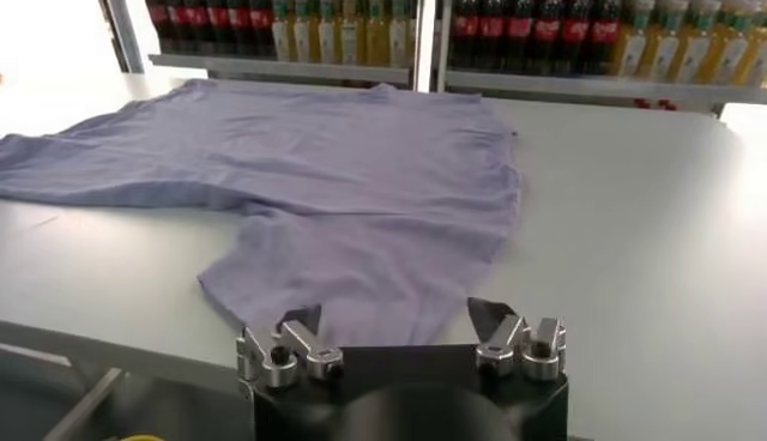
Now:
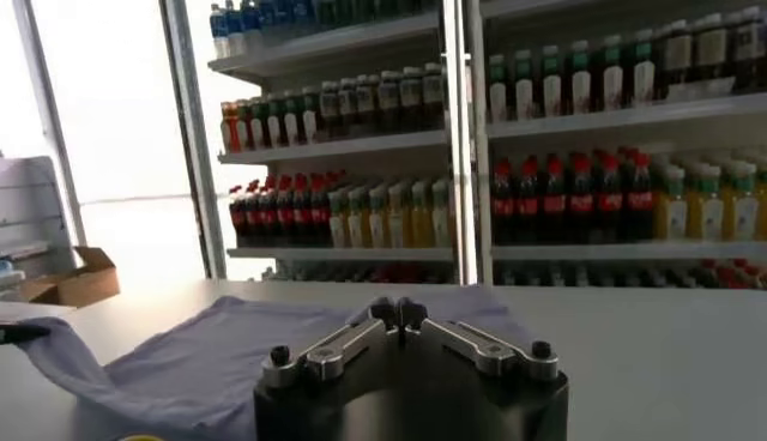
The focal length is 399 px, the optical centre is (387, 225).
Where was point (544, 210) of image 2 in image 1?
[508, 33]
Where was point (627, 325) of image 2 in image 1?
[579, 132]
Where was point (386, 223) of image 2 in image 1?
[338, 35]
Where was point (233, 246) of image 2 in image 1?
[155, 51]
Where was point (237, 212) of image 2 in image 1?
[157, 6]
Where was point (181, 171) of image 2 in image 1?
out of view
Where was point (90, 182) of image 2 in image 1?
out of view
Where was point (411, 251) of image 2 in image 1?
[364, 69]
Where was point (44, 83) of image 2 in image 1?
out of view
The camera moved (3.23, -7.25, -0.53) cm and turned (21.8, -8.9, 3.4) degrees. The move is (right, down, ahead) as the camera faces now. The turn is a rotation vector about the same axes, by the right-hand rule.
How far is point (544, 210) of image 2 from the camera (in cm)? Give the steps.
Match in image 1: (508, 33)
Lens distortion: small
Without the rotation = (508, 33) rotated by (-21.8, 8.9, -3.4) degrees = (556, 184)
Disparity in y = 184 - 210 = -26 px
Pixels from centre = 184 - 225 = -41 px
Depth = (focal length * move down - pixels from centre * move ahead) / disparity = (399 * (-7.25) - (-41) * (-0.53)) / (-26) = (-2892.75 - 21.73) / (-26) = -2914.48 / (-26) = 112.1 cm
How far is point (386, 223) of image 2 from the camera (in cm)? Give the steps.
Match in image 1: (338, 35)
Lens distortion: small
Without the rotation = (338, 35) rotated by (-21.8, 8.9, -3.4) degrees = (397, 201)
Disparity in y = 201 - 223 = -22 px
Pixels from centre = 201 - 225 = -24 px
Depth = (focal length * move down - pixels from centre * move ahead) / disparity = (399 * (-7.25) - (-24) * (-0.53)) / (-22) = (-2892.75 - 12.72) / (-22) = -2905.47 / (-22) = 132.1 cm
